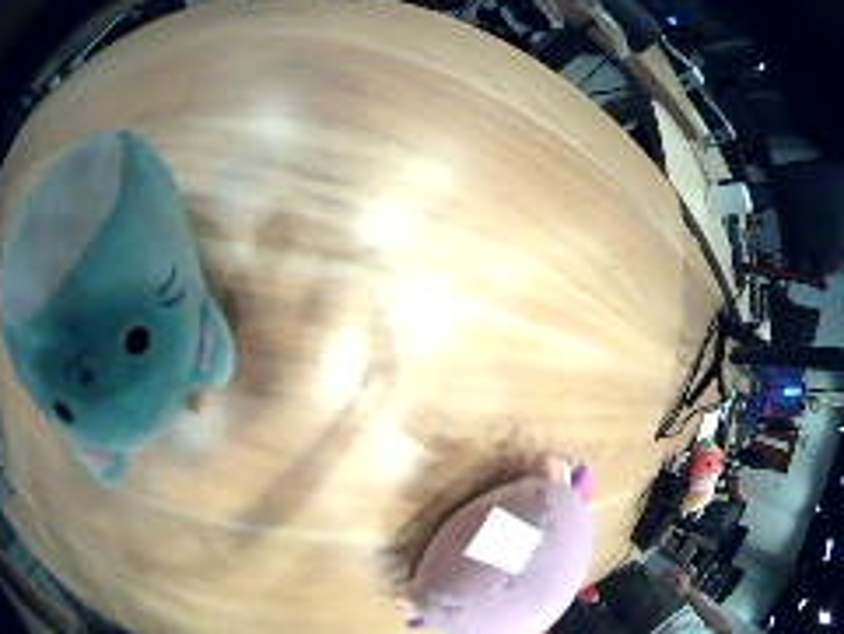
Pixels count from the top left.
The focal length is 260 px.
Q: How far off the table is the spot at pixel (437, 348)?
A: Its height is 0 mm.
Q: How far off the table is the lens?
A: The camera is at 139 mm.
